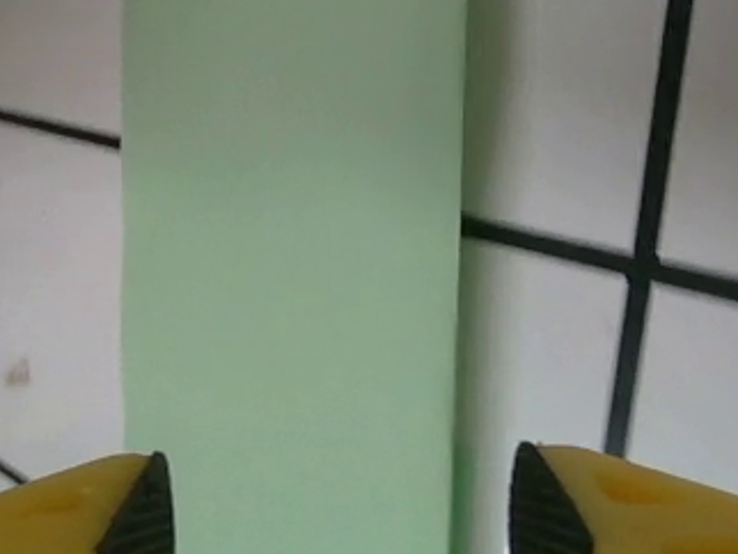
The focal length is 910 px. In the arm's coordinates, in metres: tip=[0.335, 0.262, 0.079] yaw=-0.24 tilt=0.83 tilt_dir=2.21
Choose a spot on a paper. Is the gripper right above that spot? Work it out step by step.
Paper: pixel (296, 227)
Going straight down, the gripper lands at: (600, 389)
Gap right in the image ≈ -0.062 m
Gap up in the image ≈ 0.025 m
Image right, in the arm's axes = (cos(yaw), sin(yaw)) = (cos(-0.24), sin(-0.24)) = (0.971, -0.238)
Image up, in the arm's axes = (-sin(yaw), cos(yaw)) = (0.238, 0.971)
Move = gap right × image right + gap up × image up = -0.062 × (0.971, -0.238) + 0.025 × (0.238, 0.971) = (-0.054, 0.039) m
Target = tip + move = (0.335, 0.262) + (-0.054, 0.039) = (0.281, 0.301) m
Distance to move = √((-0.054)² + 0.039²) = 0.067 m
Lined up (within 0.02 m)? 0.067 ≥ 0.02, so no
